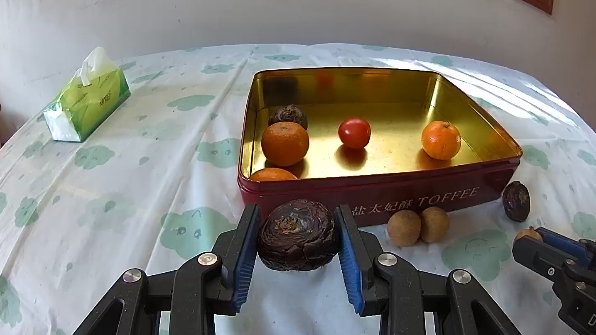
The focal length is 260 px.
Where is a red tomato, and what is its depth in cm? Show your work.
Position in the image: (356, 130)
Opposite edges: (338, 133), (370, 133)
Size in pixels = 370 - 338 = 32 px
Physical size ~ 3.1 cm
Depth = focal length * physical size / size in pixels = 260 * 3.1 / 32 = 25.2 cm
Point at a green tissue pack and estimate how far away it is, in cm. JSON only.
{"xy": [97, 88], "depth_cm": 28.5}
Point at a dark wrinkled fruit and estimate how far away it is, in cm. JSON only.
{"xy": [300, 236], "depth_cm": 10.0}
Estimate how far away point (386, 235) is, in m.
0.165
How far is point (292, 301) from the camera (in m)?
0.130
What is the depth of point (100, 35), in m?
0.638
